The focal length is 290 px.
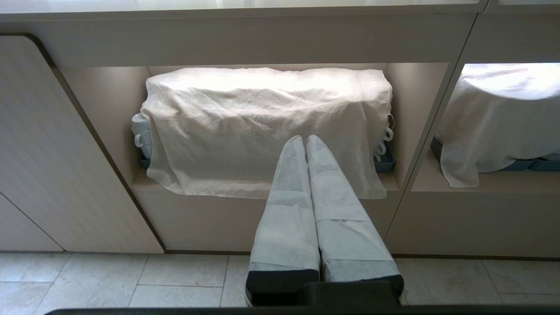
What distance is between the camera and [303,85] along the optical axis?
2.826 feet

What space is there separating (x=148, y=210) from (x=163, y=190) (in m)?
0.13

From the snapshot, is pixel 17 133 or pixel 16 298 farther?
pixel 16 298

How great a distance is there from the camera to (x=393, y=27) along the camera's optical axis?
1.682 feet

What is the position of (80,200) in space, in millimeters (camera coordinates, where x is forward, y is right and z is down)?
(894, -627, 123)

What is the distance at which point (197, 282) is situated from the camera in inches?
41.93

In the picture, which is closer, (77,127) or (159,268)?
(77,127)

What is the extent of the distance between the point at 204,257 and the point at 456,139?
97.8 cm

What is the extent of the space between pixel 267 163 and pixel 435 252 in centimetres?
72.9

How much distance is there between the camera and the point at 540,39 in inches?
20.36

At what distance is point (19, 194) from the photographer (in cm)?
89.2

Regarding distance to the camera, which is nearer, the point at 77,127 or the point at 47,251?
the point at 77,127

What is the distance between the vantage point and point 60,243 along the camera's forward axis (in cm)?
109.5

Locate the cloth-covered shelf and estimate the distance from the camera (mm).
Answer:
(267, 131), 818 mm

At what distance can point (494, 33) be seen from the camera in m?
0.51

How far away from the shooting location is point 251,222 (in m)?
0.96

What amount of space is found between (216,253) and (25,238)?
72.5 centimetres

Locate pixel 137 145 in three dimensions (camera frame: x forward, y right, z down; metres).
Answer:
(0.829, -0.415, -0.048)
